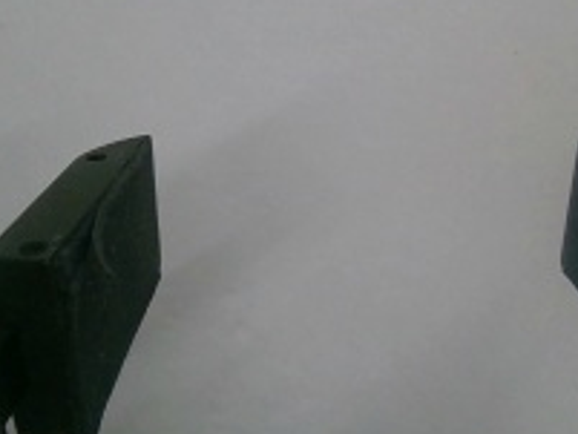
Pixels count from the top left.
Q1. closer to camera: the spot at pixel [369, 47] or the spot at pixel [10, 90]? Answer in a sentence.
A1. Depth-wise, of the spot at pixel [369, 47] and the spot at pixel [10, 90], the nearer is the spot at pixel [10, 90].

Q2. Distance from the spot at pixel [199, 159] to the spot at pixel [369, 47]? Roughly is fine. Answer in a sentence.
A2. The straight-line distance between the spot at pixel [369, 47] and the spot at pixel [199, 159] is 73 millimeters.

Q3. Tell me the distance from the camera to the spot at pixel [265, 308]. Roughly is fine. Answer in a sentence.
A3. Measured from the camera, the spot at pixel [265, 308] is 152 millimeters away.

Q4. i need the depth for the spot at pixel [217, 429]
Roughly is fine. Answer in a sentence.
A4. The spot at pixel [217, 429] is at a depth of 138 millimeters.

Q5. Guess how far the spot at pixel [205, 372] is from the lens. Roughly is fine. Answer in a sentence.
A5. The camera is separated from the spot at pixel [205, 372] by 142 millimeters.

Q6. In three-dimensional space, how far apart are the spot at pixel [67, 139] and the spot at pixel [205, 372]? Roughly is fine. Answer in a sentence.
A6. The segment joining the spot at pixel [67, 139] and the spot at pixel [205, 372] has a length of 64 millimeters.

